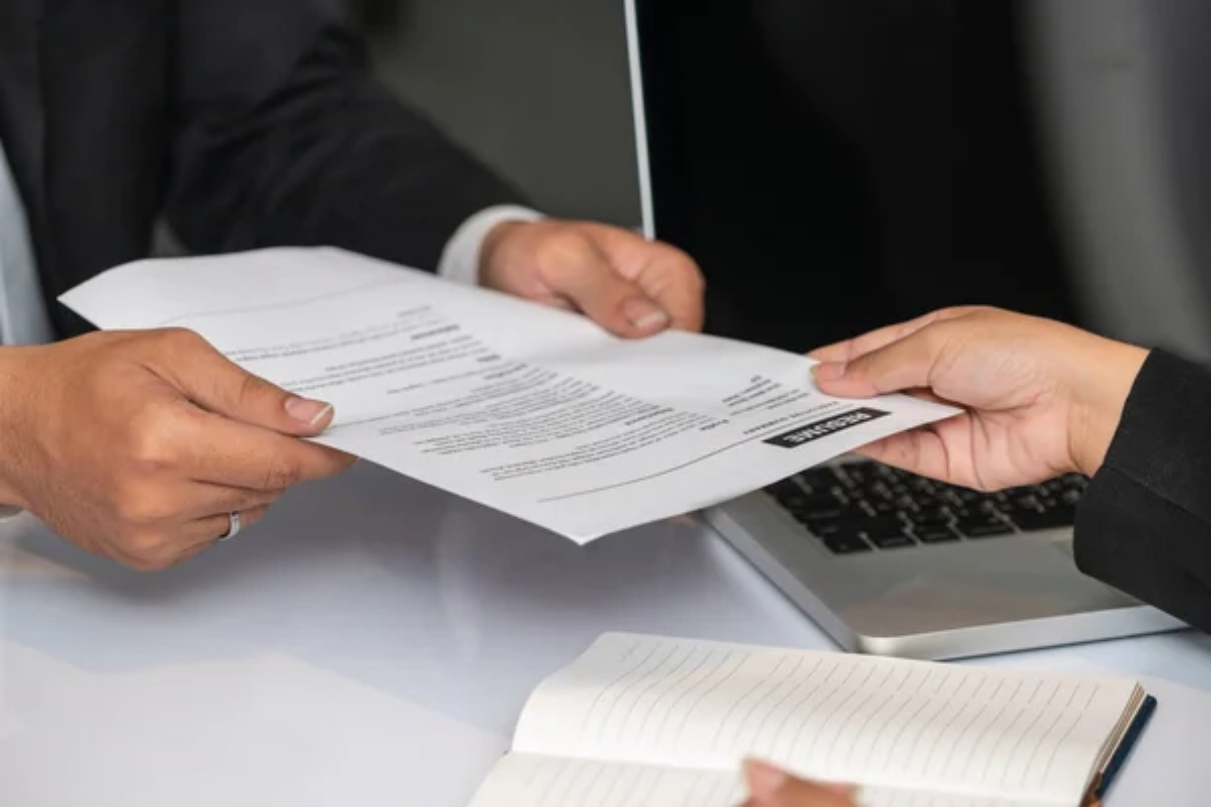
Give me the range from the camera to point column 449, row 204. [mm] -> It's roughly 1294 mm from the lens.
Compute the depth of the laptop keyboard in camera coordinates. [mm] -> The laptop keyboard sits about 950 mm away.
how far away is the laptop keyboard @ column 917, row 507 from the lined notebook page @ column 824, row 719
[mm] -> 208 mm
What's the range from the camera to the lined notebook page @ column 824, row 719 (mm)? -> Depth: 757 mm.
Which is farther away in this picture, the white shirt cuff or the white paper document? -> The farther one is the white shirt cuff.
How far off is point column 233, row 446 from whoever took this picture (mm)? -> 835 mm.
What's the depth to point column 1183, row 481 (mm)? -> About 839 mm from the camera.
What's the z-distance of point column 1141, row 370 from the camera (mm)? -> I'd say 857 mm.
